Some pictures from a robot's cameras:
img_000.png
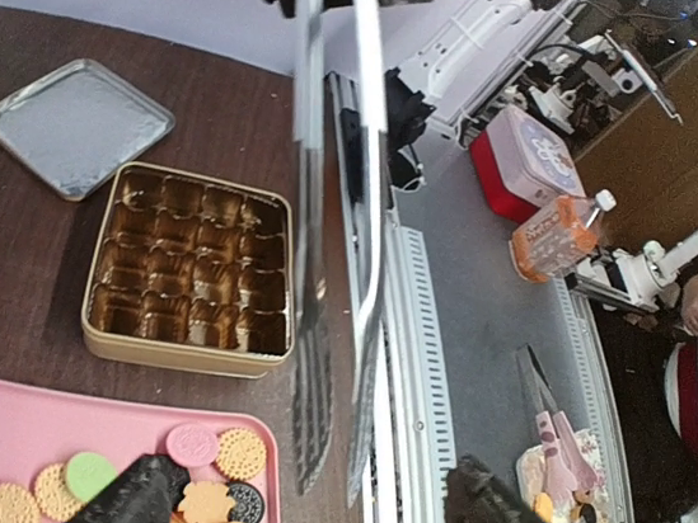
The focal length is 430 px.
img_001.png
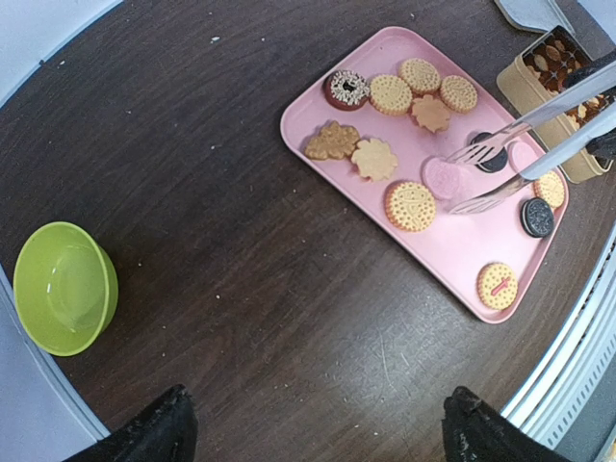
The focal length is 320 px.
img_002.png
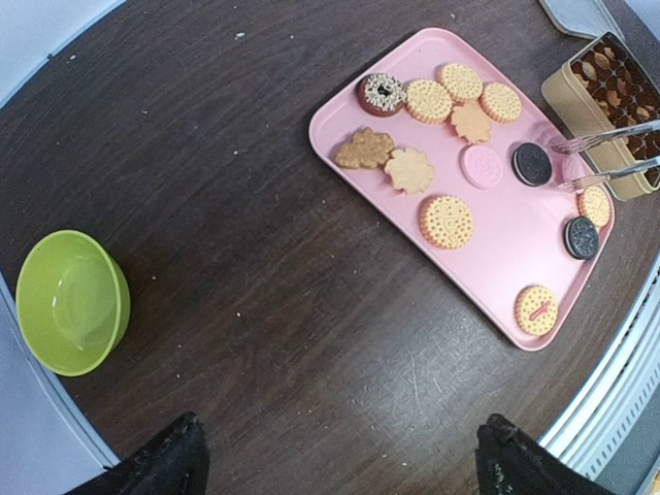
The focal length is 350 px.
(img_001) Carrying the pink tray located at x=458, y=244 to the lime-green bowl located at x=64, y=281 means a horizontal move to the left in the frame.
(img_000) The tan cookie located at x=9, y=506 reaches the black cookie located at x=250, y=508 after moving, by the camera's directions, 17.9 centimeters right, 2.0 centimeters down and 8.0 centimeters forward.
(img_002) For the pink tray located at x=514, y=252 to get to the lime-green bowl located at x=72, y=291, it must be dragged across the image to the left.
